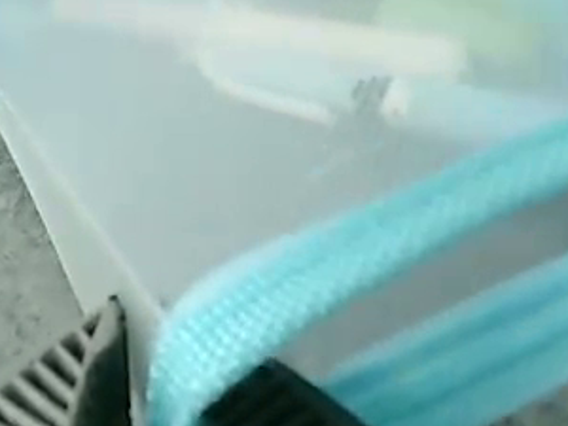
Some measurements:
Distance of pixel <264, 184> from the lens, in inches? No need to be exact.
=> 7
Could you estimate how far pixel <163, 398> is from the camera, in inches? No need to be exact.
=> 4
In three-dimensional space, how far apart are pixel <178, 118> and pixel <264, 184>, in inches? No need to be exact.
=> 1
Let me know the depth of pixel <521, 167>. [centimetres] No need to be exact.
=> 11
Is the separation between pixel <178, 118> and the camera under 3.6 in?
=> No
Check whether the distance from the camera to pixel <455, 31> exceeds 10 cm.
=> Yes
